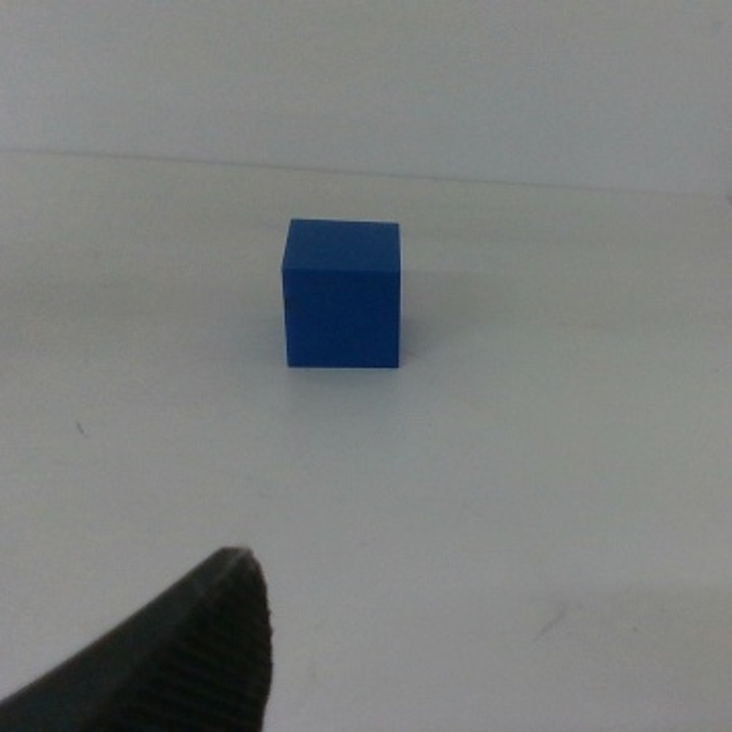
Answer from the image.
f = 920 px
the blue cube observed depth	0.421 m
